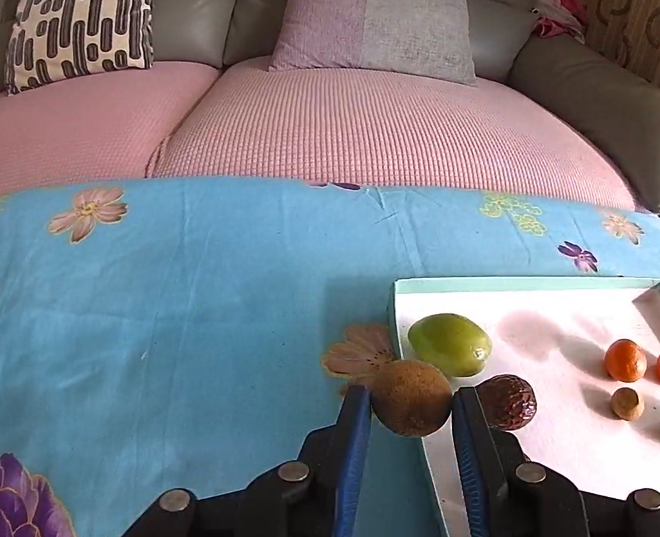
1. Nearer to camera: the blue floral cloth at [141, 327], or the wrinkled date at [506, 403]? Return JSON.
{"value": "wrinkled date"}
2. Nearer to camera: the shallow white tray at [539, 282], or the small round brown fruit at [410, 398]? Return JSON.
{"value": "small round brown fruit"}
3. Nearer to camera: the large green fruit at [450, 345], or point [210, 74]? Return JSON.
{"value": "large green fruit at [450, 345]"}
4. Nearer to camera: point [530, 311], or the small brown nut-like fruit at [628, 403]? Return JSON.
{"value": "small brown nut-like fruit at [628, 403]"}
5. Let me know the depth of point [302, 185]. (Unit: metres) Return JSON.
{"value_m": 0.385}
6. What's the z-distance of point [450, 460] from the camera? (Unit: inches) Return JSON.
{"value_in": 7.8}
